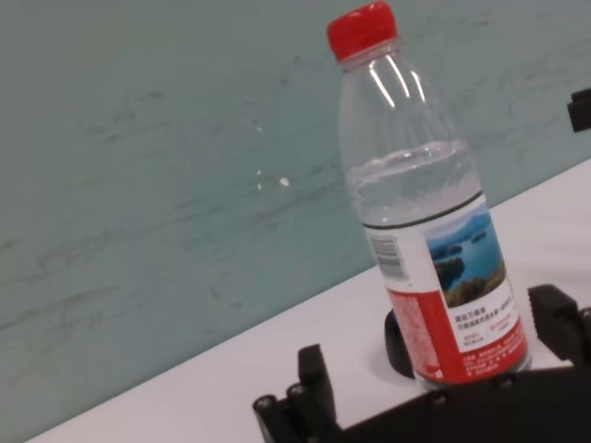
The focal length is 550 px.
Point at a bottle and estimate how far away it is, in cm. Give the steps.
Location: (413, 182)
Edges: (358, 215), (477, 176)
Size in pixels = √((477 − 358)² + (215 − 176)²) = 125 px
Physical size ≈ 6.1 cm
Depth = focal length × physical size ÷ size in pixels = 550 × 6.1 ÷ 125 = 26.8 cm
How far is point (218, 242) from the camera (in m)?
0.54
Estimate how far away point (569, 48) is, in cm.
69.4
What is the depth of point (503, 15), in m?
0.65
